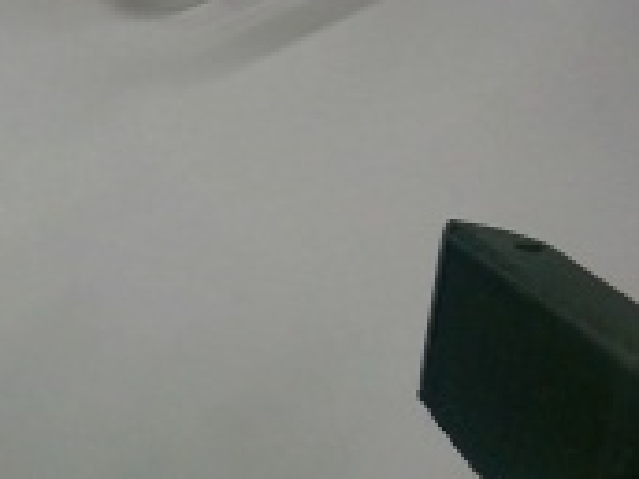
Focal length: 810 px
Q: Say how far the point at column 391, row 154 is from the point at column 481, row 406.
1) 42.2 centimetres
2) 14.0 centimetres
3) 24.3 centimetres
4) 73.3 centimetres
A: 2) 14.0 centimetres
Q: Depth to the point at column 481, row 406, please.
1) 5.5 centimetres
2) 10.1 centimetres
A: 2) 10.1 centimetres
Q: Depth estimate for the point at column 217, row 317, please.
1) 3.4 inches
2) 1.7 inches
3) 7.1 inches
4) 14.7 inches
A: 3) 7.1 inches
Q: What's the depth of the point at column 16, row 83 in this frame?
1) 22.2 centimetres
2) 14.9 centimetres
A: 1) 22.2 centimetres
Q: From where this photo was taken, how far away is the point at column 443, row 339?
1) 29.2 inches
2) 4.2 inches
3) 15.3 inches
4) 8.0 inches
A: 2) 4.2 inches
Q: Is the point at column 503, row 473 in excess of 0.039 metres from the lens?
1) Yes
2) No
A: 1) Yes
